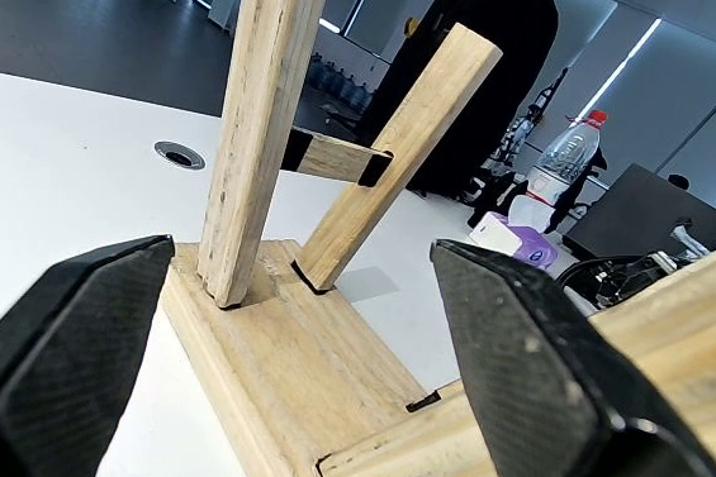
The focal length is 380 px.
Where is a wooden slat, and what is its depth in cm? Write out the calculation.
Location: (465, 58)
Edge pixels: (310, 282), (480, 37)
Apparent size = √((480 - 310)² + (282 - 37)²) = 298 px
Physical size ≈ 22.0 cm
Depth = focal length × physical size / apparent size = 380 × 22.0 / 298 = 28.1 cm
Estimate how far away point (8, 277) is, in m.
0.219
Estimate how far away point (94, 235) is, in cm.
27.8
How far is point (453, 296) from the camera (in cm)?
8.6
